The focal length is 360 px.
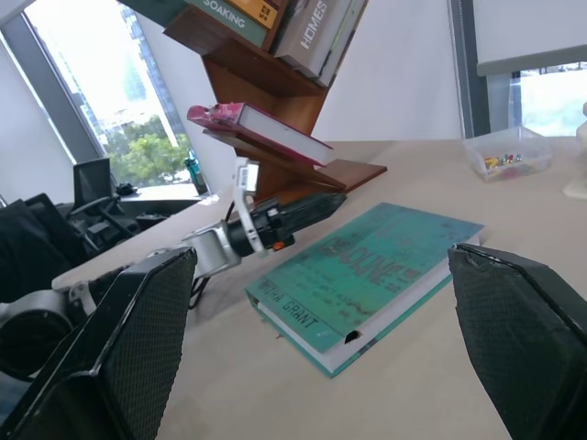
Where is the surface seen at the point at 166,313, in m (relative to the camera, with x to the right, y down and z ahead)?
(-0.027, 0.021, 0.080)

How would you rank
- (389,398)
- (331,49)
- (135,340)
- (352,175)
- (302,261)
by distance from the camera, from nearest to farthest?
(135,340)
(389,398)
(302,261)
(331,49)
(352,175)

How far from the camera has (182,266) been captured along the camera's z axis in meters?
0.093

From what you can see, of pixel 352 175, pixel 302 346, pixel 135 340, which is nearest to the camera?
pixel 135 340

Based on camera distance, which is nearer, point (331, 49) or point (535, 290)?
point (535, 290)

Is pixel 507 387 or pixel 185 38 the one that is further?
pixel 185 38

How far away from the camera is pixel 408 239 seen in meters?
0.418

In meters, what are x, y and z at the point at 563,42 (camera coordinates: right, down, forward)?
(0.558, -0.360, 0.723)

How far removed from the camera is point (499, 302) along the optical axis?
7.7 cm

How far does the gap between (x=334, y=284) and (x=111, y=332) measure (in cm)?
34.0

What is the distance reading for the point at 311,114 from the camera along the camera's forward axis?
0.614 metres

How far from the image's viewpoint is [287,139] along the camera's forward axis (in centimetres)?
50.3

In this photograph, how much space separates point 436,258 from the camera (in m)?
0.372

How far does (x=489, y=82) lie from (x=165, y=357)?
962 millimetres

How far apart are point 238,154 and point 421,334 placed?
505mm

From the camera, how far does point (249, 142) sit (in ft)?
1.858

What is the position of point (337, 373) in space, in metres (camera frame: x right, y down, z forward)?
(0.044, 0.136, 0.319)

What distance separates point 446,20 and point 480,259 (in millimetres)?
916

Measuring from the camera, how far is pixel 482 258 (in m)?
0.085

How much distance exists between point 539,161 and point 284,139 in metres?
0.360

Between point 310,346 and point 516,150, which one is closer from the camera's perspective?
point 310,346

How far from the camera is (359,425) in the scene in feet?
0.886

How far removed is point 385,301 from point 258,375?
5.58 inches
